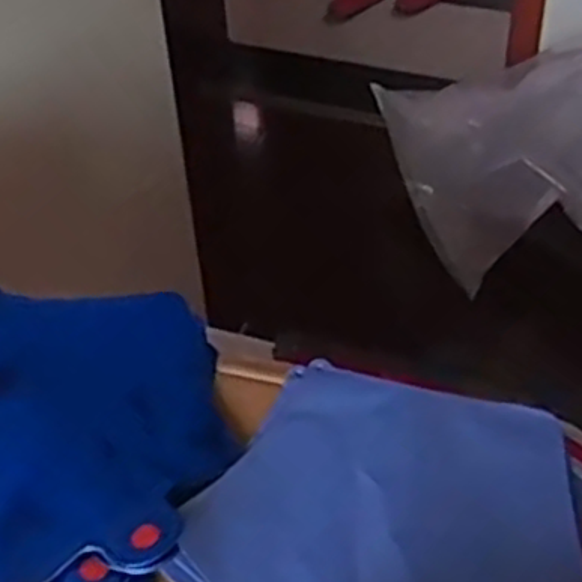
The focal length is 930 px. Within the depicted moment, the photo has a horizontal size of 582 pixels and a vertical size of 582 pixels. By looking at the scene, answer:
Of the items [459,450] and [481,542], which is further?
[459,450]

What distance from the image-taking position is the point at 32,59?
143.5cm

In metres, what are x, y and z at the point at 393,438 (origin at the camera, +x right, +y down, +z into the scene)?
(0.065, 0.094, 0.583)

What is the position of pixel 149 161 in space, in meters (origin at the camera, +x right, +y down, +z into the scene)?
(-0.224, -0.206, 1.506)

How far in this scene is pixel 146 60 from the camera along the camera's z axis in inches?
54.39

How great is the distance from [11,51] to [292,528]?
111.6 cm

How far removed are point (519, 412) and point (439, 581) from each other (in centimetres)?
14.1

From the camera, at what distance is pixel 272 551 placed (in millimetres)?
518

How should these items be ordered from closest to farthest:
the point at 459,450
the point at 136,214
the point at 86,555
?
the point at 86,555 → the point at 459,450 → the point at 136,214

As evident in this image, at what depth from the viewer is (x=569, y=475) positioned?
54.9 centimetres

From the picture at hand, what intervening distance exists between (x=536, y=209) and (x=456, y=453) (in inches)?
55.75

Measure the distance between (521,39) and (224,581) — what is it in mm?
1896

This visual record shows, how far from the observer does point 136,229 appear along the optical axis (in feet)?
5.215

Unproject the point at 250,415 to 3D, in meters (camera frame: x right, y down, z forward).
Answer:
(-0.027, 0.084, 0.620)

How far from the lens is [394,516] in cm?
53.6

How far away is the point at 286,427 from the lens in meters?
0.590

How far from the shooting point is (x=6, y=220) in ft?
5.210

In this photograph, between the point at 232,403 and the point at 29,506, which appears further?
the point at 232,403

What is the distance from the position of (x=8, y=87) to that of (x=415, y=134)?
2.794 ft

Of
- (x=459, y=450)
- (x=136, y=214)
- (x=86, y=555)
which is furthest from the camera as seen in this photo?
(x=136, y=214)

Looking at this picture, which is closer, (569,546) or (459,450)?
(569,546)

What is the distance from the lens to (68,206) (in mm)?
1577

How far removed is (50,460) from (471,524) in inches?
9.86
